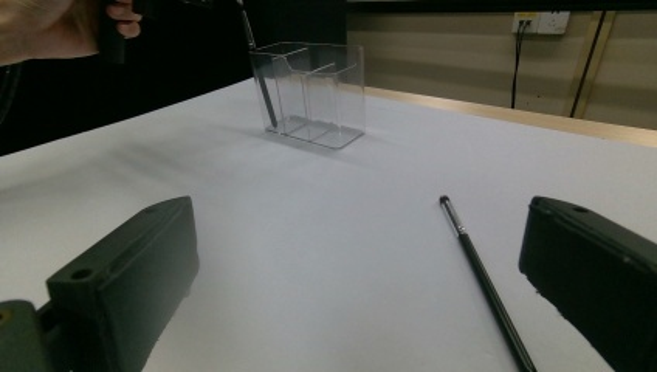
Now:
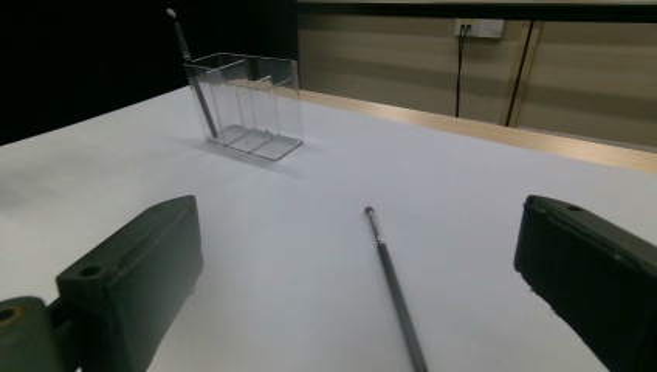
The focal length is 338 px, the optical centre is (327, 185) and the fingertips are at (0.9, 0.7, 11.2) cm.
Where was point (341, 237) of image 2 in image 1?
[416, 226]
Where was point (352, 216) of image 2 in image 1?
[425, 205]
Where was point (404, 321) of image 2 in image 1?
[501, 317]
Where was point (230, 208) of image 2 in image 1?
[293, 195]
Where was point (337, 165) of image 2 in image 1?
[402, 154]
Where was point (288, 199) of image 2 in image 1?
[355, 187]
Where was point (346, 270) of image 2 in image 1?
[425, 259]
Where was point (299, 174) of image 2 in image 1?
[364, 163]
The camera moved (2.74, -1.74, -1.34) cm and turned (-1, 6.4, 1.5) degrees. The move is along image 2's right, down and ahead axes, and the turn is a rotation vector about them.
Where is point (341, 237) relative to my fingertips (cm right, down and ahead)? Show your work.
Match in image 1: (416, 226)
Lens distortion: small
Without the rotation = (416, 226) rotated by (1, -6.4, -1.5) degrees = (377, 217)
Disparity in x = 377 − 341 = 36 px
Pixels from centre = 377 − 327 = 50 px
Depth = (focal length × move right − pixels from centre × move ahead) / disparity = (338 × 2.74 − 50 × (-1.34)) / 36 = (926.12 − (-67)) / 36 = 993.12 / 36 = 27.6 cm
Right of the camera = (x − centre x) × depth / focal length = (341 − 327) × 27.6 / 338 = 1.1 cm
Down from the camera = (y − centre y) × depth / focal length = (237 − 185) × 27.6 / 338 = 4.2 cm
From the fingertips = (right, down, depth) − fingertips = (1.1, 4.2, 27.6) − (0.9, 0.7, 11.2) = (0.2, 3.5, 16.4) cm
Would the fingertips close on that exact spot? no
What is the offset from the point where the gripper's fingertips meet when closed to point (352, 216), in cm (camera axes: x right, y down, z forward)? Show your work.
Match in image 1: (425, 205)
Lens distortion: small
Without the rotation = (425, 205) rotated by (1, -6.4, -1.5) degrees = (386, 197)
Disparity in x = 386 − 352 = 34 px
Pixels from centre = 386 − 327 = 59 px
Depth = (focal length × move right − pixels from centre × move ahead) / disparity = (338 × 2.74 − 59 × (-1.34)) / 34 = (926.12 − (-79.06)) / 34 = 1005.18 / 34 = 29.6 cm
Right of the camera = (x − centre x) × depth / focal length = (352 − 327) × 29.6 / 338 = 2.2 cm
Down from the camera = (y − centre y) × depth / focal length = (216 − 185) × 29.6 / 338 = 2.7 cm
From the fingertips = (right, down, depth) − fingertips = (2.2, 2.7, 29.6) − (0.9, 0.7, 11.2) = (1.3, 2.0, 18.4) cm
Would the fingertips close on that exact spot? no
